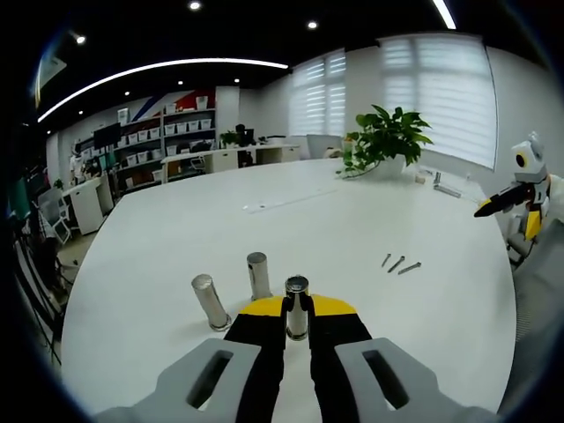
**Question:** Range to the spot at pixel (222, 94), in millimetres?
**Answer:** 4024

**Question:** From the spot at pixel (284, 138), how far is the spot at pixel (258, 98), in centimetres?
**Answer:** 238.1

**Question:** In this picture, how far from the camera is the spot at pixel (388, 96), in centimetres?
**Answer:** 195.2

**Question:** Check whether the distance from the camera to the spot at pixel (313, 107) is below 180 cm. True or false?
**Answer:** false

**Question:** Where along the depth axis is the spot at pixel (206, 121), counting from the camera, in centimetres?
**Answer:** 396.9

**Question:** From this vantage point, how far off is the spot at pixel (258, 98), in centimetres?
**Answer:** 463.1

